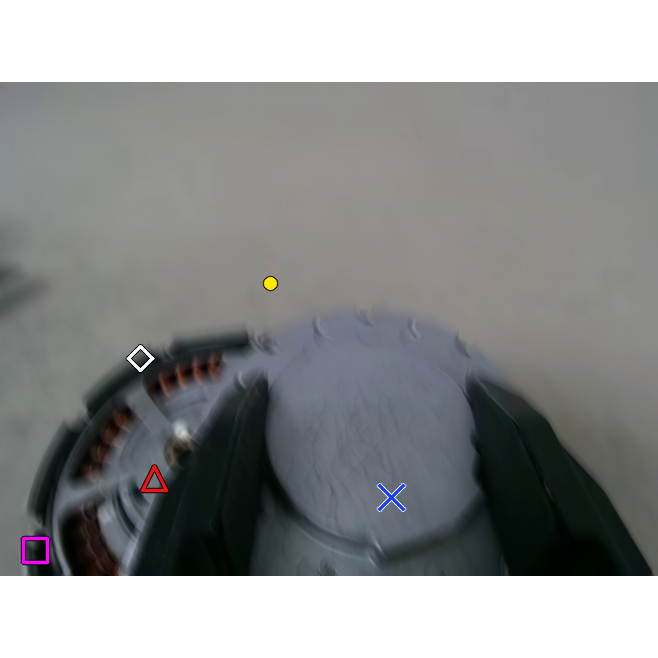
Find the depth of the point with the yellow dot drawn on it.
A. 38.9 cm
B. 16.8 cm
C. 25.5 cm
B. 16.8 cm
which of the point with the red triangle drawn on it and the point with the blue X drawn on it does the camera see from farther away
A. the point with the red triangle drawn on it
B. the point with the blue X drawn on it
A. the point with the red triangle drawn on it
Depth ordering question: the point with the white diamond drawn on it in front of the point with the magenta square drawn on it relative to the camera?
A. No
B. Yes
A. No
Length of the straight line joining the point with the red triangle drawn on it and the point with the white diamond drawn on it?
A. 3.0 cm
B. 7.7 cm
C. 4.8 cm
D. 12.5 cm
C. 4.8 cm
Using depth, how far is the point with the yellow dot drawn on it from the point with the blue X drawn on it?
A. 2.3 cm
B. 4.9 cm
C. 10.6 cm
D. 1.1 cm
C. 10.6 cm
